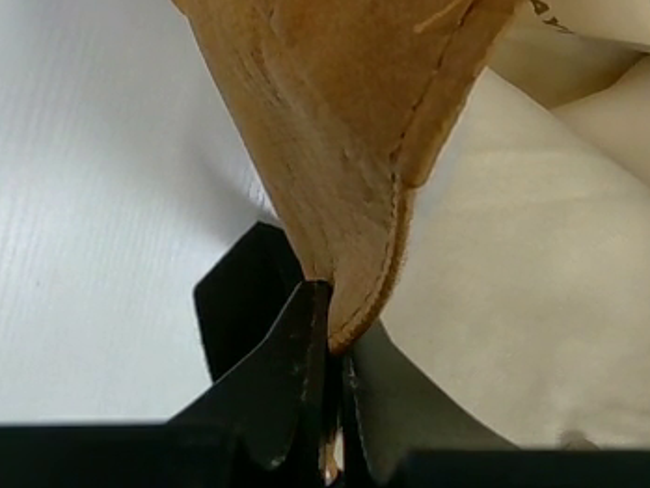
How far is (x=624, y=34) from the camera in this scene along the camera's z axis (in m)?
0.282

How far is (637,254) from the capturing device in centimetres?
25.3

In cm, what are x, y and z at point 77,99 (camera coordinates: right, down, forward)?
(-11.1, -6.5, 32.2)

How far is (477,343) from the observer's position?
21.3cm

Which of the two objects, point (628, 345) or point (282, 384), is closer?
point (282, 384)

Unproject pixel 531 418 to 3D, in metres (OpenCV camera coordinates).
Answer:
(0.061, 0.051, 0.217)

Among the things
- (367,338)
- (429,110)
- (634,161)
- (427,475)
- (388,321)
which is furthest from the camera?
(634,161)

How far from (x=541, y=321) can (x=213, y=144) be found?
0.612ft

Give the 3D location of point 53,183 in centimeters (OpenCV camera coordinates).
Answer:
(-12.4, -2.8, 33.1)

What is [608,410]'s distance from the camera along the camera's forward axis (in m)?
0.227

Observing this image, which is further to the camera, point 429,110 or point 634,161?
point 634,161

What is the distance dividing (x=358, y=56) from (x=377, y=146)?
1.5 centimetres

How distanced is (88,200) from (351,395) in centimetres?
27.7

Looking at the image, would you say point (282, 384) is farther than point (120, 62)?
No

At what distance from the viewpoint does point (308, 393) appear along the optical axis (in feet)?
0.296

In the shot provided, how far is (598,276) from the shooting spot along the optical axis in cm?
24.1

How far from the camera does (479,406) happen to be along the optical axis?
0.686 ft

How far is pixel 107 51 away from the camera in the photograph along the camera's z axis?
0.319 meters

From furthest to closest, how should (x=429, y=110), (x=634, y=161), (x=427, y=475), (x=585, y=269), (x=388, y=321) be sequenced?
(x=634, y=161), (x=585, y=269), (x=388, y=321), (x=429, y=110), (x=427, y=475)

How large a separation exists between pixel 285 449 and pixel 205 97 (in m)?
0.289

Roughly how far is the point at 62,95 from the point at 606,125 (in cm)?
24.0

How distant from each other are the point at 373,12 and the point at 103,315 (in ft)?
0.962

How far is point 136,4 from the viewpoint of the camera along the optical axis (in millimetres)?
316
